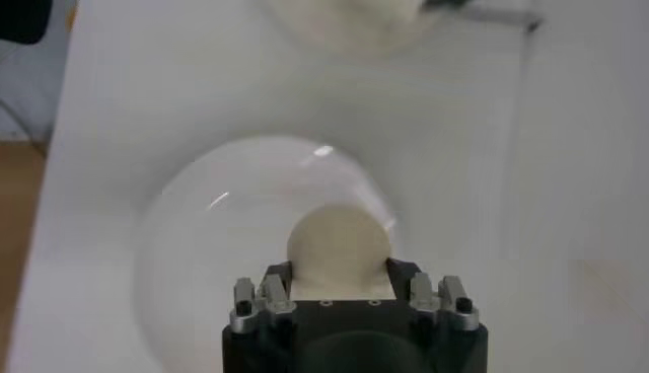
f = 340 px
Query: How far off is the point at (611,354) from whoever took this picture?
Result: 43.0 cm
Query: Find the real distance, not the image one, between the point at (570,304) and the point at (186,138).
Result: 53.3 cm
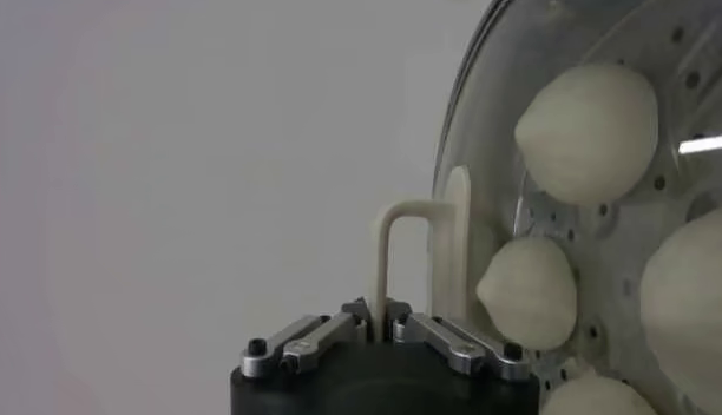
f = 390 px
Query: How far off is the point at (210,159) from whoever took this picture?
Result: 50.1 cm
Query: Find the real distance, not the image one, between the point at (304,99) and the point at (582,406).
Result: 44.2 cm
